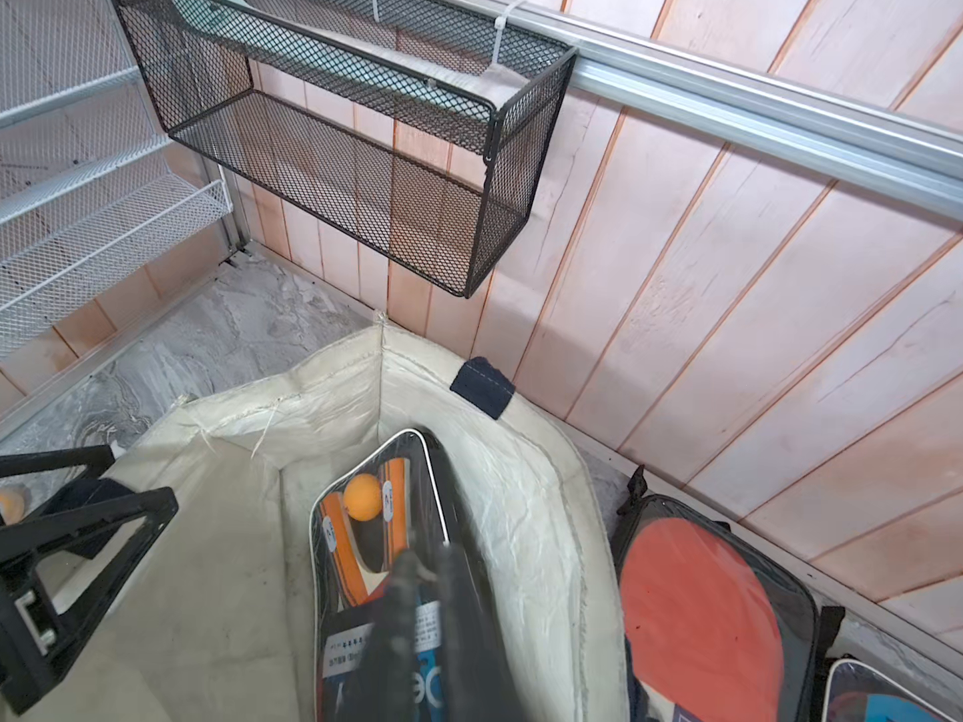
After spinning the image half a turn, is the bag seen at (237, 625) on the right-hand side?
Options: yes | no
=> yes
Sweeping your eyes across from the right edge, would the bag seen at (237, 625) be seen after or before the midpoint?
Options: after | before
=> after
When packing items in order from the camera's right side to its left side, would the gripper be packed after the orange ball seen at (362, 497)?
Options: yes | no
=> no
